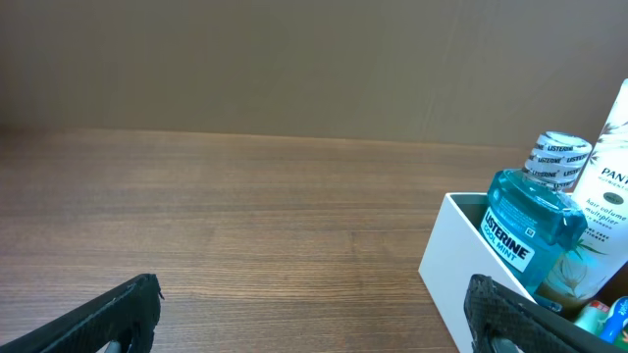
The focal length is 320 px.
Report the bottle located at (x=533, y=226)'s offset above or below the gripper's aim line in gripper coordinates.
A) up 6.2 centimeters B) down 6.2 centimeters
B) down 6.2 centimeters
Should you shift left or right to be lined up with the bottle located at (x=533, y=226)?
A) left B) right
B) right
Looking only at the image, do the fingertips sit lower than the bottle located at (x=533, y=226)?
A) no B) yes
B) yes
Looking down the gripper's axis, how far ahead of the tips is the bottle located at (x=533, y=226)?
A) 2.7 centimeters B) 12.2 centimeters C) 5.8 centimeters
B) 12.2 centimeters
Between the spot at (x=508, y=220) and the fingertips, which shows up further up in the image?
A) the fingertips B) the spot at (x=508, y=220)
B) the spot at (x=508, y=220)
